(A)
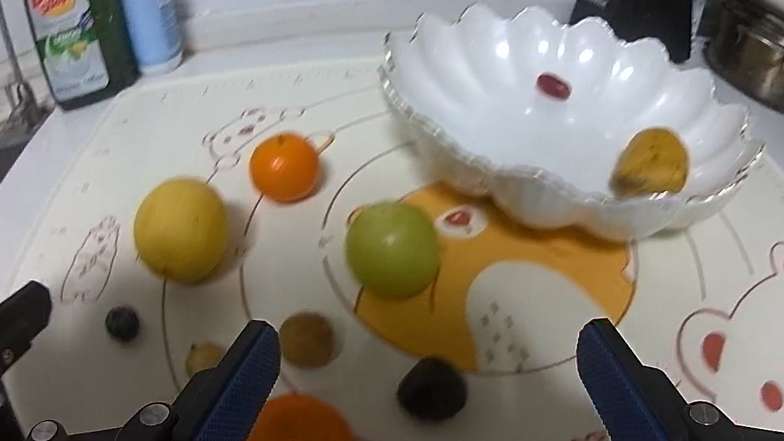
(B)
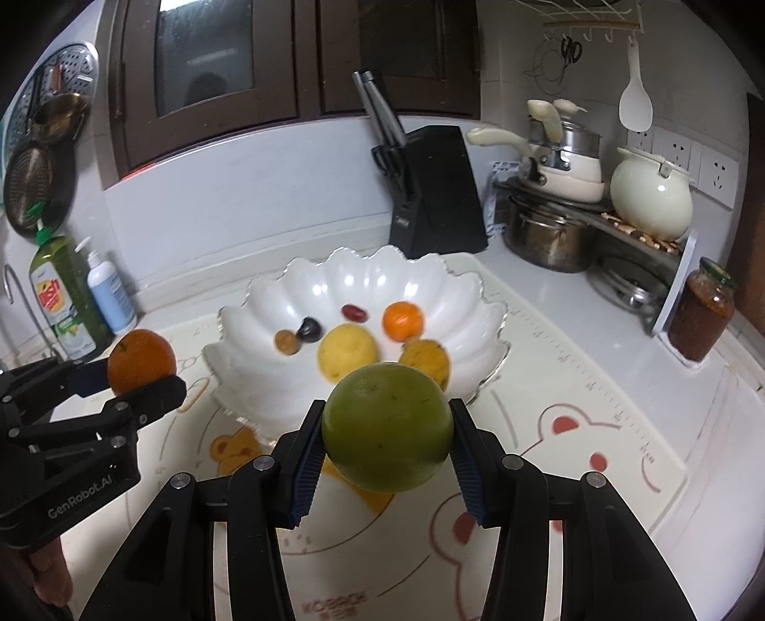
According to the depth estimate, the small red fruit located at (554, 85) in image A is 368 millimetres from the camera.
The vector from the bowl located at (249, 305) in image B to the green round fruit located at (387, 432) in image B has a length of 279 millimetres.
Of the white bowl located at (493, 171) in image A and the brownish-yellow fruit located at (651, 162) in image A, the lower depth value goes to the white bowl.
